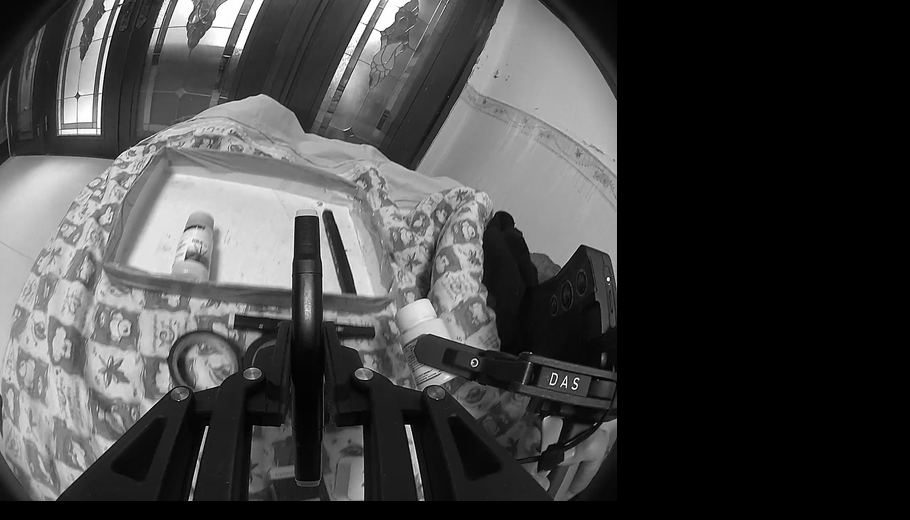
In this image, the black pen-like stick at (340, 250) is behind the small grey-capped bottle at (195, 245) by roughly 3.7 inches.
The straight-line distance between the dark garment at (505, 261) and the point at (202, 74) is 49.0 inches.
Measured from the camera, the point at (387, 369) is 8.5 inches away.
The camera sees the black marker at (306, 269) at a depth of 4.4 inches.
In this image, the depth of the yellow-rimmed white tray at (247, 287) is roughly 7.2 inches.
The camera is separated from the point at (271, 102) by 15.3 inches.
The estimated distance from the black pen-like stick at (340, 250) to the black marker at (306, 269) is 7.1 inches.
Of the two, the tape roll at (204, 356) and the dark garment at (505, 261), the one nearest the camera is the tape roll.
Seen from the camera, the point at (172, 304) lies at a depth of 7.2 inches.
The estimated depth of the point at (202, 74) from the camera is 29.2 inches.
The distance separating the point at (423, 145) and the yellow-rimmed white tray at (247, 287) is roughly 47.8 inches.
